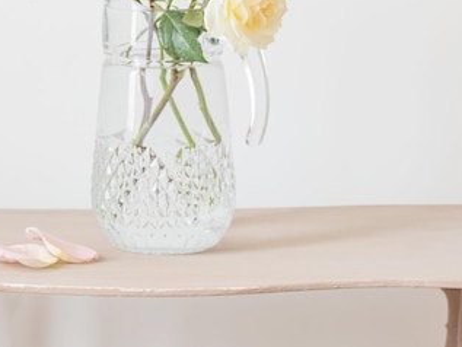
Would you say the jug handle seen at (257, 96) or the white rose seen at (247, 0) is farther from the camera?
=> The jug handle is more distant.
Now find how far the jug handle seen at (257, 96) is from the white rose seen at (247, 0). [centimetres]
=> My estimate is 37.7 centimetres.
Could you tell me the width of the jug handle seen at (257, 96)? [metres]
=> Just about 0.018 metres.
